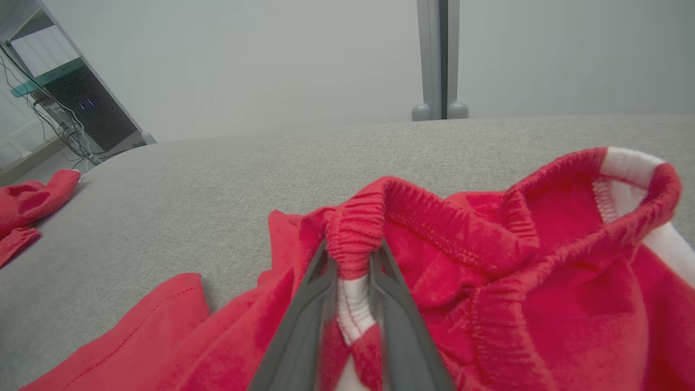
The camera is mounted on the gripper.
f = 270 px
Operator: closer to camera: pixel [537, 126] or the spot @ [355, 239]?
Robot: The spot @ [355, 239].
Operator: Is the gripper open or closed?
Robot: Mostly closed, pinching the fabric
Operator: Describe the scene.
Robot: A crumpled red garment with ribbed edges and white parts lies on a grey, fabric-like surface, with the dark fingers of a gripper at its front. Another piece of red fabric is at the left edge. Behind are pale panels with a grey vertical post, and some cables and equipment at the upper left.
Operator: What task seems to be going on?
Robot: A gripper seems to be handling a red garment on a grey surface, perhaps to fold or straighten it.
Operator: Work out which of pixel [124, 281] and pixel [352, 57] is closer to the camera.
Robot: Pixel [124, 281].
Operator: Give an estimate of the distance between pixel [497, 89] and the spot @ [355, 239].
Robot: About 54.8 cm.
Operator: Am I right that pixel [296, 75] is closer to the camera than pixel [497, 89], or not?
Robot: No.
